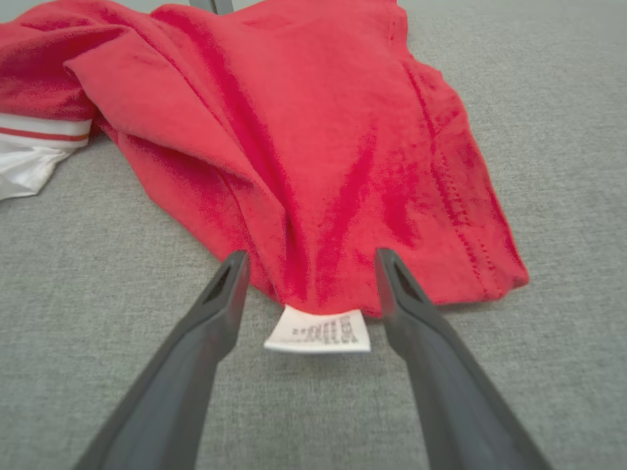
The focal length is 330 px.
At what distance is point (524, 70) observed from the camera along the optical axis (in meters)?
0.220

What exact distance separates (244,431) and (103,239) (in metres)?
0.107

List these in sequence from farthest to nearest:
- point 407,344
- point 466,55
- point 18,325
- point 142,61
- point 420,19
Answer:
point 420,19 > point 466,55 > point 142,61 > point 18,325 > point 407,344

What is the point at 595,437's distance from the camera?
100 millimetres

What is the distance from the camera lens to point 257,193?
0.441 feet

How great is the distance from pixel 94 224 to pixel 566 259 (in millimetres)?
208

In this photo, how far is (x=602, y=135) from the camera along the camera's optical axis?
0.175 m

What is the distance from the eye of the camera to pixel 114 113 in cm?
14.6

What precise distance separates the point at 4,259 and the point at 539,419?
8.88 inches

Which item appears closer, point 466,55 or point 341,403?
point 341,403

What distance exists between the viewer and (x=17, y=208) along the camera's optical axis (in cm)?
16.5

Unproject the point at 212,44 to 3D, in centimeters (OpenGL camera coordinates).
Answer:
(-5.6, 10.7, -18.0)

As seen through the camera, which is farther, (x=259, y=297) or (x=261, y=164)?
(x=261, y=164)

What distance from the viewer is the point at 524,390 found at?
10.8 cm

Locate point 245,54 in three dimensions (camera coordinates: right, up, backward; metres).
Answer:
(-0.037, 0.100, -0.179)

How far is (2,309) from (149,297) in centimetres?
6.6

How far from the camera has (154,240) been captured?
0.484ft
